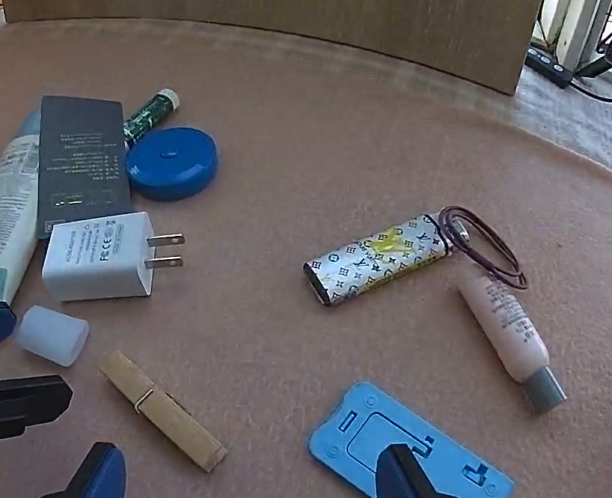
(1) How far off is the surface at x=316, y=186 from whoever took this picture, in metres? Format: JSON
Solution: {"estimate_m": 0.245}
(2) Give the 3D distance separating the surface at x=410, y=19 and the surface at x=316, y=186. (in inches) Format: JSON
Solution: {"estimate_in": 7.1}
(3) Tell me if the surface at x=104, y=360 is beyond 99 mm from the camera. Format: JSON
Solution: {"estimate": true}
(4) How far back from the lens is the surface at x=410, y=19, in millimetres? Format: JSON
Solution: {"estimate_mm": 320}
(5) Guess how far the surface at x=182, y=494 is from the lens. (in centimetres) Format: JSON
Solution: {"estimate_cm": 14.7}
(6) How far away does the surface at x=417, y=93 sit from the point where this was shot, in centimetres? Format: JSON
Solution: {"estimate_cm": 31.1}
